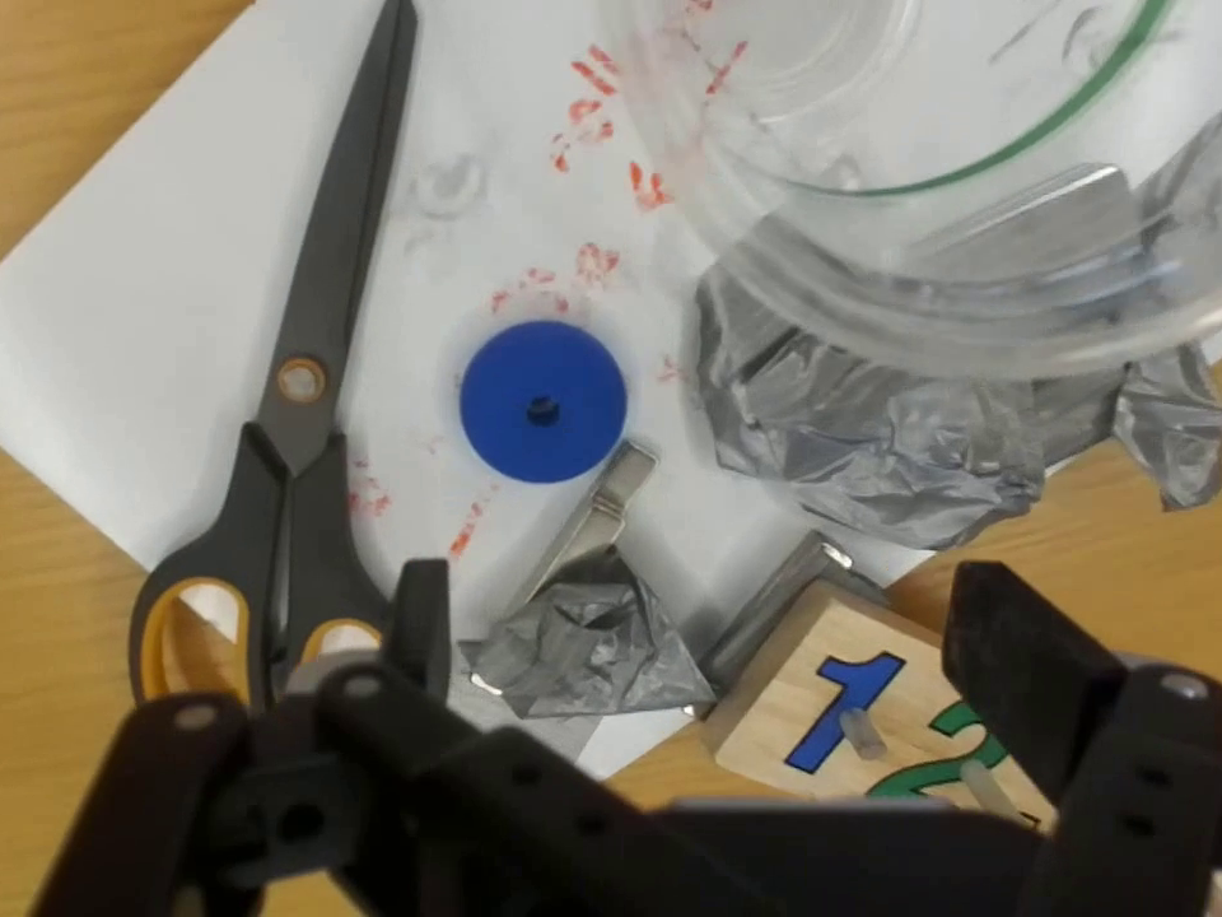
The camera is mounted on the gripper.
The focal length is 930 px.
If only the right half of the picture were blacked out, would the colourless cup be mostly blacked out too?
yes

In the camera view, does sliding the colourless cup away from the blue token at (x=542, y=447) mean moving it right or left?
right

